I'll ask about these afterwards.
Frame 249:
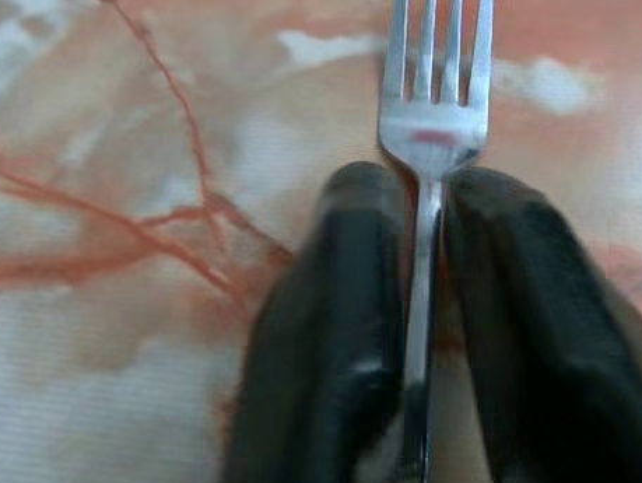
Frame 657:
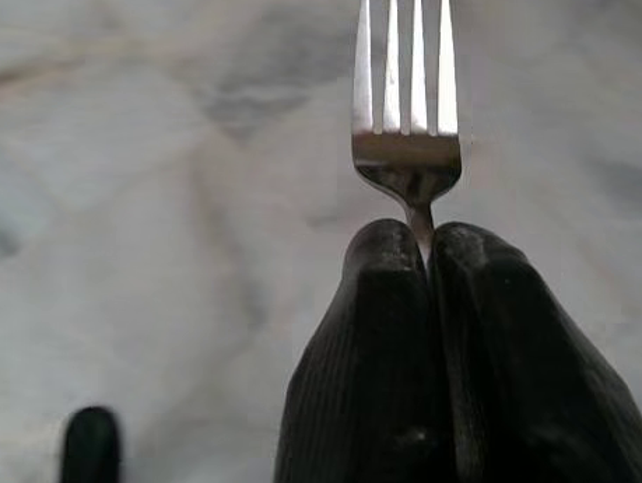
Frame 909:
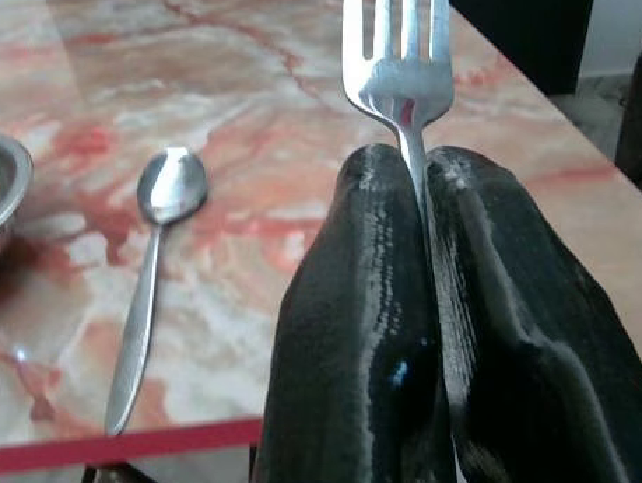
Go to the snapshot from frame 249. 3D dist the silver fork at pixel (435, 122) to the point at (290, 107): 3.3 cm.
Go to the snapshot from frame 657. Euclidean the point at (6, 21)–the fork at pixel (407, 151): 92.6 cm.
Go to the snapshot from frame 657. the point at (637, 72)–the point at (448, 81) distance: 82.4 cm.
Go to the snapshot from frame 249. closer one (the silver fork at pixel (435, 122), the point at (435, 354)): The point at (435, 354).
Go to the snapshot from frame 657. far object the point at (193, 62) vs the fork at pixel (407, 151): The point at (193, 62).
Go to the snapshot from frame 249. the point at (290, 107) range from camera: 12.5 cm.
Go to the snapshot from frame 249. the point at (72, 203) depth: 12.0 cm.
